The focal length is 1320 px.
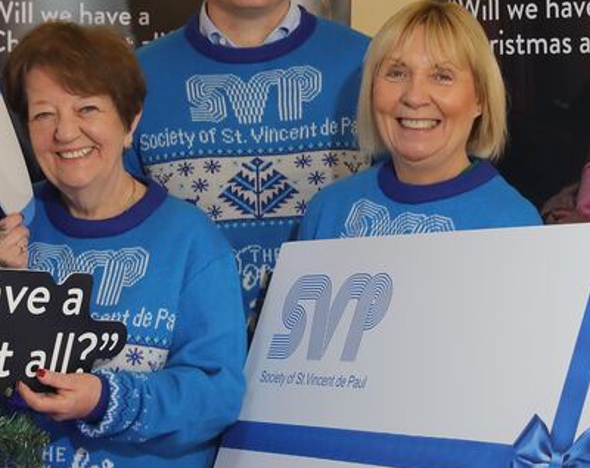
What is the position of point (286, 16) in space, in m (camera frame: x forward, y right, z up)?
(3.19, -0.02, 0.52)

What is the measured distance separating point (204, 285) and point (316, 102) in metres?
0.86

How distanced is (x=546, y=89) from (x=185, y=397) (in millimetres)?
1764

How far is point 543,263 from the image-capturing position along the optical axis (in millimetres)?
2125

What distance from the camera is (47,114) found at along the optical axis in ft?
7.86

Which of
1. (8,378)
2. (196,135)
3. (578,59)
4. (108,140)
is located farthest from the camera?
(578,59)

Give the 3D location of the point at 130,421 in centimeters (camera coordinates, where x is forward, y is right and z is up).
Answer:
(221, -28, -31)

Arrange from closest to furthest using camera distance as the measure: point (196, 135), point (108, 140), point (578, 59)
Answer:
point (108, 140) → point (196, 135) → point (578, 59)

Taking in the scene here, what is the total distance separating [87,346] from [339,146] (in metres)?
1.17

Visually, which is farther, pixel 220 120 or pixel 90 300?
pixel 220 120

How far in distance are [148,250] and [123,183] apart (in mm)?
172

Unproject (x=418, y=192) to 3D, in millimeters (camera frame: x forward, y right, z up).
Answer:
(2550, 235, 79)

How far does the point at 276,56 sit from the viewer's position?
3.15 m

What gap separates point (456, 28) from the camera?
2.57 meters

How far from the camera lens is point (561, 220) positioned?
360cm

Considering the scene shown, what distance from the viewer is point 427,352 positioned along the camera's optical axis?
7.29ft

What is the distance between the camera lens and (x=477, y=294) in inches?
86.5

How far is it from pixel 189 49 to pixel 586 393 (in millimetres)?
1545

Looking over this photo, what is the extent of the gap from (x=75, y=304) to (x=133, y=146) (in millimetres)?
1090

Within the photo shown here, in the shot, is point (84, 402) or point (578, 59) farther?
point (578, 59)

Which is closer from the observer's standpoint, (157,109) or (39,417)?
(39,417)

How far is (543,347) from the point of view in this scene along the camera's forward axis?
2.06 meters

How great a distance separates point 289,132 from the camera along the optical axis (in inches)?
122
